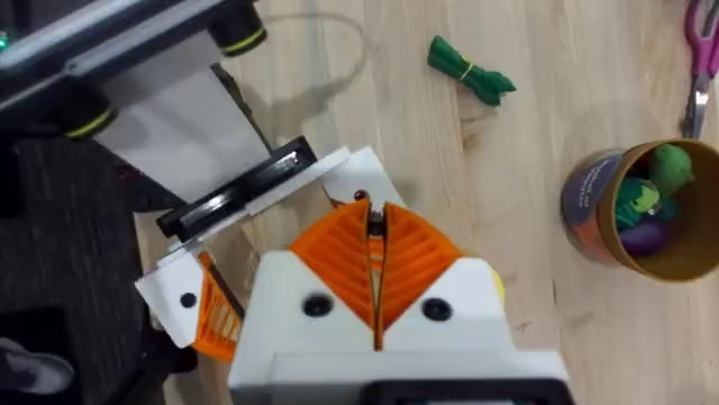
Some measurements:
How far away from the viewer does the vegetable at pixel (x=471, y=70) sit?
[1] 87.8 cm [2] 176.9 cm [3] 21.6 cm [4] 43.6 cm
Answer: [4] 43.6 cm
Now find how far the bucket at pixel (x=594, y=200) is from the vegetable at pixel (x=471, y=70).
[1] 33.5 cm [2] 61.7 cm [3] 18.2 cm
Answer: [3] 18.2 cm
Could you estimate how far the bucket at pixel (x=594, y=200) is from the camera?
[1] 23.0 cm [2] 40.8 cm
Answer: [2] 40.8 cm
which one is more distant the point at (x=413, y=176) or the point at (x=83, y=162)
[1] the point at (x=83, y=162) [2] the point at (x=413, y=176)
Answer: [1] the point at (x=83, y=162)
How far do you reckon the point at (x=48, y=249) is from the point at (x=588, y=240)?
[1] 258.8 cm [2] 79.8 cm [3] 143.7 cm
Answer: [3] 143.7 cm
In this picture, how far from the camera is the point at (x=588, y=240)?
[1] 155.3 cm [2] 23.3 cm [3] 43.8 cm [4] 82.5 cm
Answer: [3] 43.8 cm
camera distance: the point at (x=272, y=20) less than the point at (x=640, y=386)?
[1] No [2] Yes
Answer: [2] Yes
